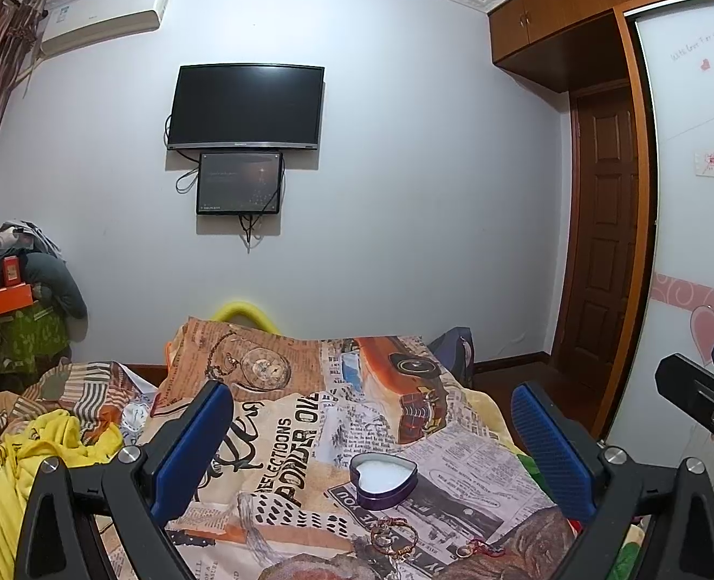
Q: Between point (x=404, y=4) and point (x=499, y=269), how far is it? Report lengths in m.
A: 1.75 metres
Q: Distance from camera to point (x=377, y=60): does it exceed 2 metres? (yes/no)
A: no
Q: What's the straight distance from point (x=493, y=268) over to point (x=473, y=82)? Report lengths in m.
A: 1.15 metres
